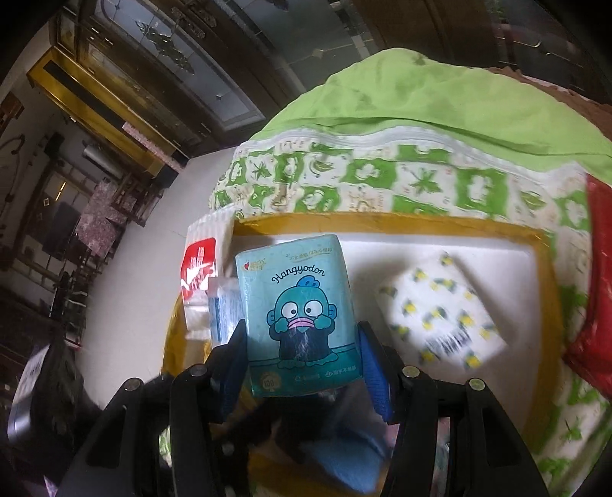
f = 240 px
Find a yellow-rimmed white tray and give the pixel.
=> 383,226
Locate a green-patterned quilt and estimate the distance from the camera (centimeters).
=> 383,180, 17.7 cm
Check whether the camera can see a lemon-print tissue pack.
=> yes
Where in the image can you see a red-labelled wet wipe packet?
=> 199,272
